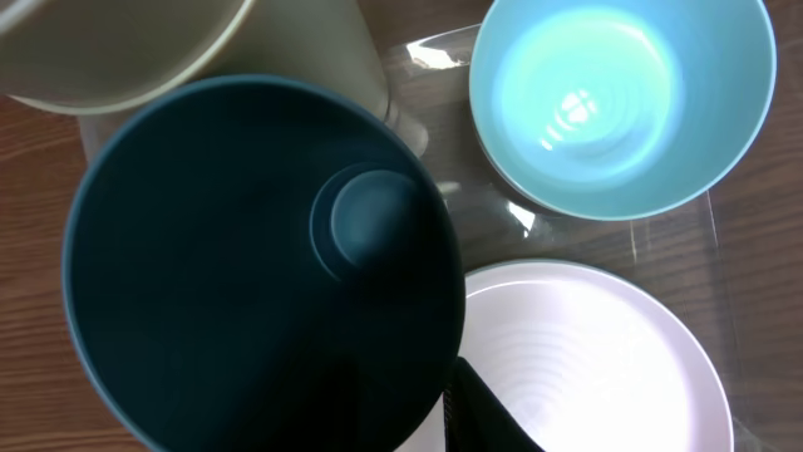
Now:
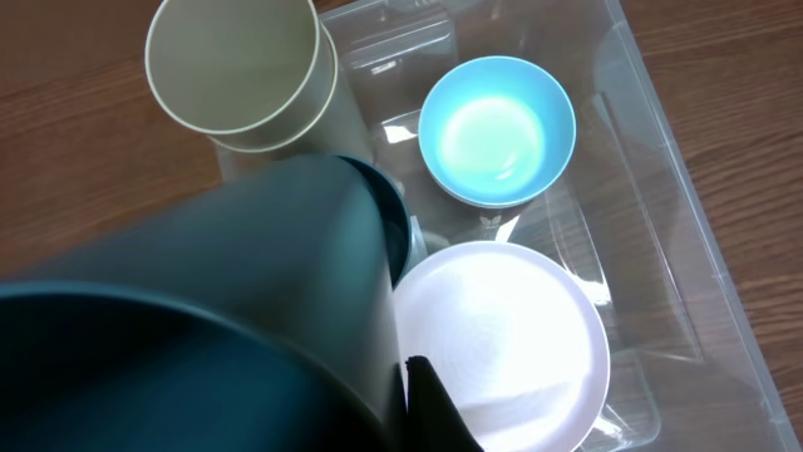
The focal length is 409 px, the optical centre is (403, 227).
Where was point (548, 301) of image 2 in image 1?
[638, 359]
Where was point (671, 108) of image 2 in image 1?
out of view
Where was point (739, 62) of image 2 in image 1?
out of view
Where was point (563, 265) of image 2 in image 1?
[663, 298]
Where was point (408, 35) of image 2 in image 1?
out of view
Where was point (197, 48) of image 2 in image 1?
out of view
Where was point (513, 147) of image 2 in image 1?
[622, 108]
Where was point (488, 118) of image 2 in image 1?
[587, 53]
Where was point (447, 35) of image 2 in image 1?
out of view
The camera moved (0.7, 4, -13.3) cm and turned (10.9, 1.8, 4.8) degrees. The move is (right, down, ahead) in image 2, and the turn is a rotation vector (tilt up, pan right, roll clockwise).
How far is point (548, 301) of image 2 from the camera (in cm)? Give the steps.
In image 1: (638, 359)
Lens distortion: small
Without the rotation = (638, 359) rotated by (-10.9, -1.8, -4.8) degrees = (653, 426)
Shift in y = 426 - 301 = 125 px
Pixels from centre = 426 - 227 = 199 px
Depth = (focal length * move down - pixels from centre * move ahead) / shift = (409 * 4 - 199 * (-13.3)) / 125 = (1636 - (-2646.7)) / 125 = 4282.7 / 125 = 34.3 cm
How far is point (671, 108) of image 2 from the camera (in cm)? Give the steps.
In image 1: out of view, so can't triangulate
Estimated depth ~ 37.2 cm
